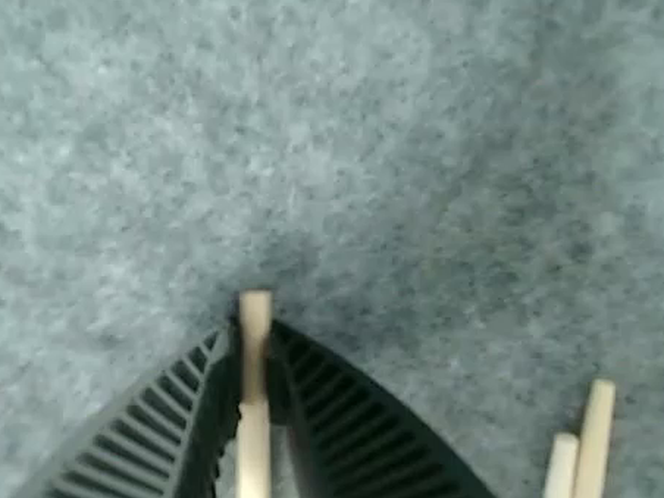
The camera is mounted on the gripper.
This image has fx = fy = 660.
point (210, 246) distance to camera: 0.11 m
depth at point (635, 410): 0.13 m
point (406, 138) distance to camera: 0.11 m
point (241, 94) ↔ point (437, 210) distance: 0.04 m
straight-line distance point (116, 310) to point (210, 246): 0.02 m
